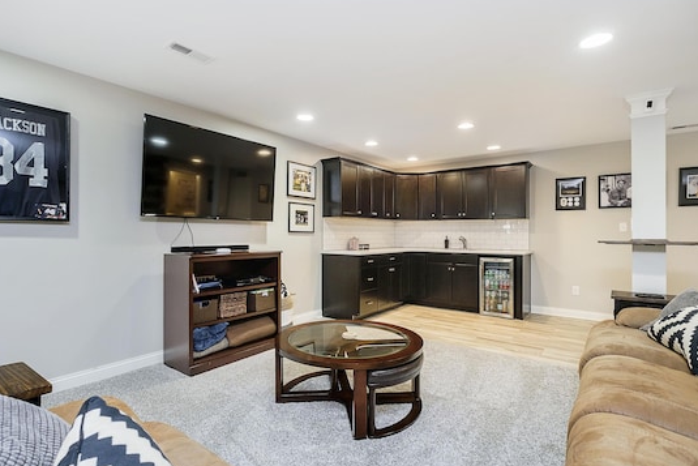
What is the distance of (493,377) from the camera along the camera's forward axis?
125 inches

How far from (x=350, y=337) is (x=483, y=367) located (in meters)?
1.38

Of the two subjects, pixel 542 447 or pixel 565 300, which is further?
pixel 565 300

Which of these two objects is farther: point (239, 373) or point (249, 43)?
point (239, 373)

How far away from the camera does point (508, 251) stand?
571 cm

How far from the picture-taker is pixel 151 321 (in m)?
3.33

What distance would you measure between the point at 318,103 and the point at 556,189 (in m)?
3.78

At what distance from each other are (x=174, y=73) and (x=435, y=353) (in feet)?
10.9

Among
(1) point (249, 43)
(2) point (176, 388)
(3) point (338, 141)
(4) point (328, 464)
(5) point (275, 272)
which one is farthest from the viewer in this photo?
(3) point (338, 141)

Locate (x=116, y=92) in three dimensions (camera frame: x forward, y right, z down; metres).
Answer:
(3.05, -1.91, -1.16)

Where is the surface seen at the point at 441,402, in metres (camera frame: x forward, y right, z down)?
(2.70, 0.63, 1.17)

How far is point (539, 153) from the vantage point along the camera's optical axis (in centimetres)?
565

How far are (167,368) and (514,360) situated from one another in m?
3.09

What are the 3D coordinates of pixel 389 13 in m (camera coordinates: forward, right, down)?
(2.11, 0.22, -1.20)

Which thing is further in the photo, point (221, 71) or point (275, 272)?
point (275, 272)

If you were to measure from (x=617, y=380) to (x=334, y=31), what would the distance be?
234 cm

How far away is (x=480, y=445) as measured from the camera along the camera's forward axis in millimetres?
2173

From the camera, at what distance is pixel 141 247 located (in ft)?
10.6

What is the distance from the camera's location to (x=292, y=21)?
2.18m

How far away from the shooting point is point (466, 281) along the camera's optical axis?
5673mm

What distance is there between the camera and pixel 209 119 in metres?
3.77

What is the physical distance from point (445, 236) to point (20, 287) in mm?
5578

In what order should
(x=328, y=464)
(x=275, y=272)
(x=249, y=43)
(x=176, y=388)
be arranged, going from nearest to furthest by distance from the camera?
(x=328, y=464), (x=249, y=43), (x=176, y=388), (x=275, y=272)
